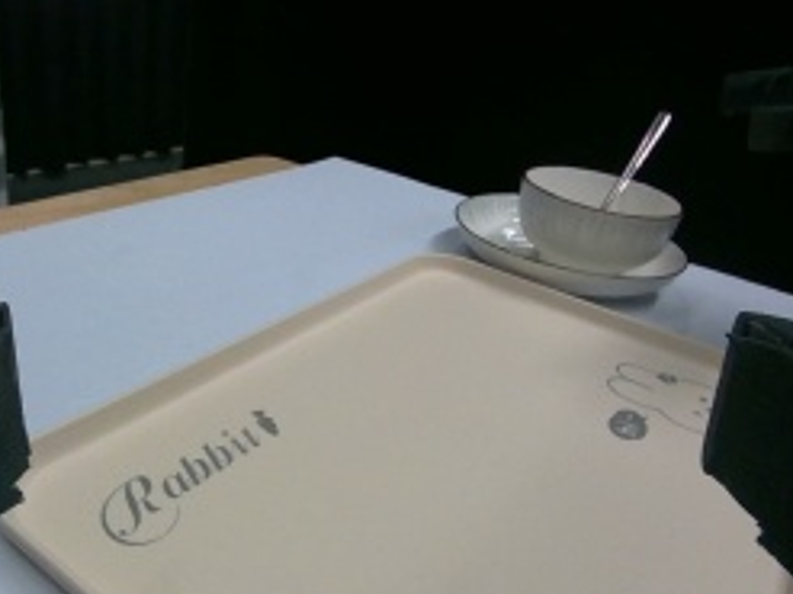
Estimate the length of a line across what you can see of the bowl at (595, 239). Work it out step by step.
True size ≈ 10.6 cm
Edges: (523, 207), (674, 237)
Apparent size = √((674 - 523)² + (237 - 207)²) = 154 px
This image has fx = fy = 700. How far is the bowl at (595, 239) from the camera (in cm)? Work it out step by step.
Distance = focal length · true size / apparent size = 700 · 10.6 / 154 = 48.2 cm
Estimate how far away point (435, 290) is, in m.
0.487
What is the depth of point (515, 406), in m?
0.367
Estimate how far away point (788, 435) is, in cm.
7.8
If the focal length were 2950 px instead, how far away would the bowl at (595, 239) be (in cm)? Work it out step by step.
Distance = focal length · true size / apparent size = 2950 · 10.6 / 154 = 203.1 cm
